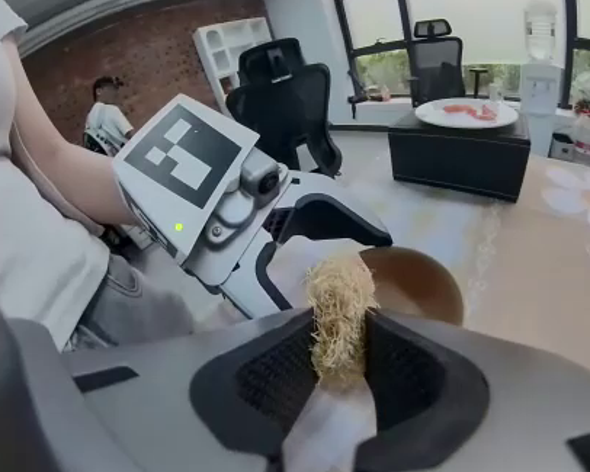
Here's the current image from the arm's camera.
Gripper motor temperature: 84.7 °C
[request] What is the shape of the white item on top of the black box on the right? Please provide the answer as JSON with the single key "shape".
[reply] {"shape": "round"}
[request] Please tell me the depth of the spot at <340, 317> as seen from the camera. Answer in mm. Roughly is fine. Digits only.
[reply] 95
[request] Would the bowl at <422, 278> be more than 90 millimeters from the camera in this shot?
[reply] yes
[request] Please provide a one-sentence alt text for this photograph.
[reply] A gripper holds a clump of pale, straw-like strands near a brown bowl, with a second gripper and an office-like room beyond.
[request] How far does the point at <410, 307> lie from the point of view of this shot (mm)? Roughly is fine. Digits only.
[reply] 181
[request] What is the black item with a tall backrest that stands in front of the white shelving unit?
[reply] An office chair
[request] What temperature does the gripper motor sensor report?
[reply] The gripper motor sensor reports a temperature of 84.7 °C.
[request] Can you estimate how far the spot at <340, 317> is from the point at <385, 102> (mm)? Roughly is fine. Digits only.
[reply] 2847
